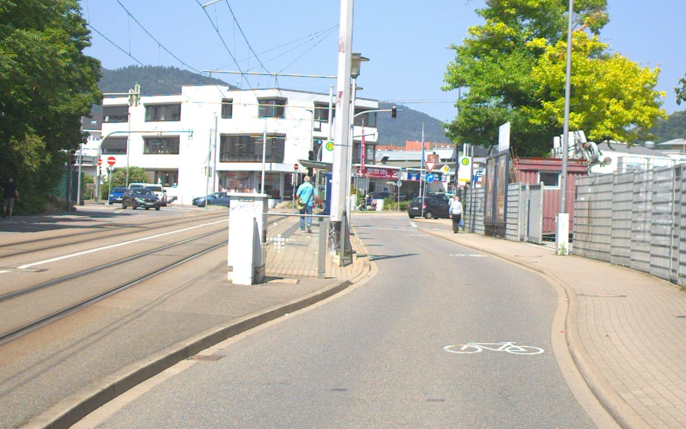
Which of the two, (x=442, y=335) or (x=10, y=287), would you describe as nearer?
(x=442, y=335)

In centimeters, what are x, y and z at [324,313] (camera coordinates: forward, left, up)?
(1946, 23, -126)

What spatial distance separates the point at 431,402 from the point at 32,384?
2.90 metres

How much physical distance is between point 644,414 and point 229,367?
426cm

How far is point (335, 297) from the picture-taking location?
22153mm

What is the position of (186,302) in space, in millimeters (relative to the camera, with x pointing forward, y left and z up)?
(18463, 1902, -1057)

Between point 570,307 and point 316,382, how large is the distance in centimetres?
935

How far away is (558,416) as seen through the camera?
414 inches

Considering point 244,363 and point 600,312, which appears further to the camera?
point 600,312

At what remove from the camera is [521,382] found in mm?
12419

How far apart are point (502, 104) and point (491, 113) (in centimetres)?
126

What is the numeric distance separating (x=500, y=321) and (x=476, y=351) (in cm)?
351

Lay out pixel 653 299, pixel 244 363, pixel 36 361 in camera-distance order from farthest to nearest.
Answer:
1. pixel 653 299
2. pixel 244 363
3. pixel 36 361

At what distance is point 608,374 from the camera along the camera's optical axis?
1246 centimetres

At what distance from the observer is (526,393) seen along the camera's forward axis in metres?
11.7

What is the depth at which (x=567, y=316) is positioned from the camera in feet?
62.9

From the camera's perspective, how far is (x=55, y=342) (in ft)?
43.9

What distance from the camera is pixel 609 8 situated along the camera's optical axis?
77017mm

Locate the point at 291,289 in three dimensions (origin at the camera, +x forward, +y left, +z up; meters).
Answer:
(21.97, 0.75, -1.08)

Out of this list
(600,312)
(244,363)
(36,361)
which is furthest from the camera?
(600,312)

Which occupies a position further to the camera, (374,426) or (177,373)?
(177,373)

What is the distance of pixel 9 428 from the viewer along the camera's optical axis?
867cm

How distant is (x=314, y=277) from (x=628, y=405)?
45.4 ft
